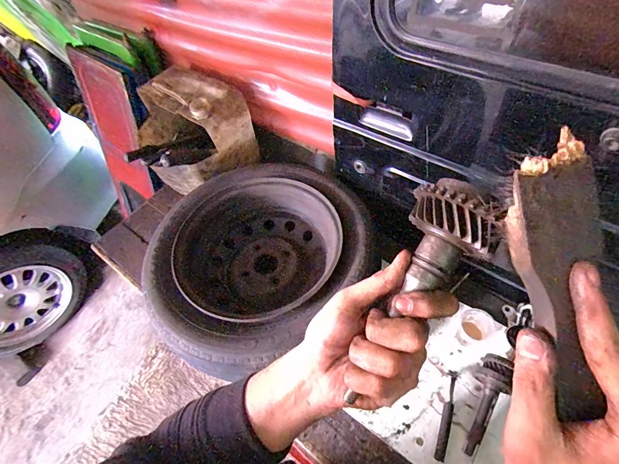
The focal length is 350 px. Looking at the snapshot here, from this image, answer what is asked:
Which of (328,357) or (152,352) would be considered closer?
(328,357)

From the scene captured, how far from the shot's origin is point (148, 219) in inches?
42.07

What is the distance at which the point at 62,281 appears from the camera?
1.632 metres

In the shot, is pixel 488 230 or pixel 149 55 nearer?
pixel 488 230

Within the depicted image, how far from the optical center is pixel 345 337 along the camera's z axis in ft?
0.823

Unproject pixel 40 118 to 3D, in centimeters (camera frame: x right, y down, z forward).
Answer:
(-112.9, -47.5, 145.6)

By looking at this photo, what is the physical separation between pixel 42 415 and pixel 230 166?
140.3 cm

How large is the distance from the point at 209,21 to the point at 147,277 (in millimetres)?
633

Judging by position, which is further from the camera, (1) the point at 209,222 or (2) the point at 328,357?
(1) the point at 209,222

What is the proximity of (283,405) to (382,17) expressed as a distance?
563 mm

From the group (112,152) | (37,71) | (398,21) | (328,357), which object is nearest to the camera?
(328,357)

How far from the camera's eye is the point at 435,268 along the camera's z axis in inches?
9.25

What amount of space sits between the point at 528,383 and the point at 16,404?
2024mm

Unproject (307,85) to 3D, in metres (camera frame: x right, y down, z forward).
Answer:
(-0.005, -0.375, 0.889)

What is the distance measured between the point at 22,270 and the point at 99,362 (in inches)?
20.47

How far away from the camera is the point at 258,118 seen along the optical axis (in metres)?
1.007

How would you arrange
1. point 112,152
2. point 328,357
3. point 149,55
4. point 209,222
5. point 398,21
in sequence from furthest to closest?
1. point 112,152
2. point 149,55
3. point 209,222
4. point 398,21
5. point 328,357

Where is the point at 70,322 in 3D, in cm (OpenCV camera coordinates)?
(-116.2, 43.9, 169.0)

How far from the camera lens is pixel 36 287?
1521 mm

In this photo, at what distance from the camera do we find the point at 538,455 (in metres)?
0.187

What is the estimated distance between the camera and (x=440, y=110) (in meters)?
0.612

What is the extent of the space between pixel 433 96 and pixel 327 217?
1.154 feet

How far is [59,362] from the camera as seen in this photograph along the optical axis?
160.4cm
